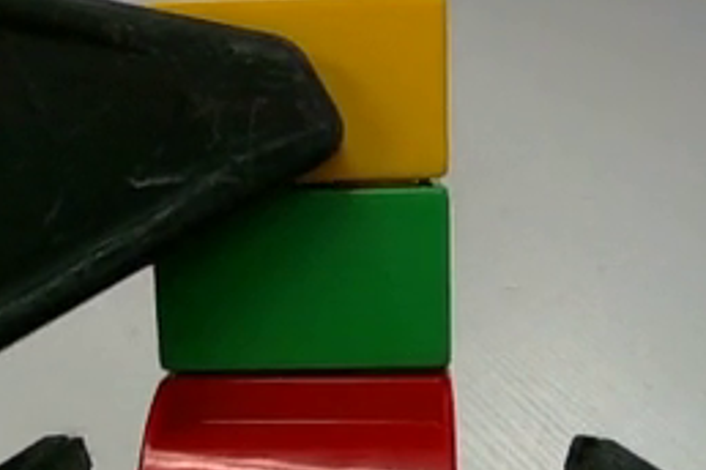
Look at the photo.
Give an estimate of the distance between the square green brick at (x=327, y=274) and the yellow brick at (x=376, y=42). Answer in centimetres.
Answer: Just about 2.4 centimetres.
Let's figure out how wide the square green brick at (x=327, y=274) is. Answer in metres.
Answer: It's about 0.019 metres across.
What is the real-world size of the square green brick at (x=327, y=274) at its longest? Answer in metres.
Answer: Looks like 0.031 metres.
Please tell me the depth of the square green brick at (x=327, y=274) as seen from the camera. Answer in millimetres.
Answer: The camera is 113 millimetres from the square green brick at (x=327, y=274).
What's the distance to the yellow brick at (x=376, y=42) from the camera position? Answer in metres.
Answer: I'd say 0.108 metres.
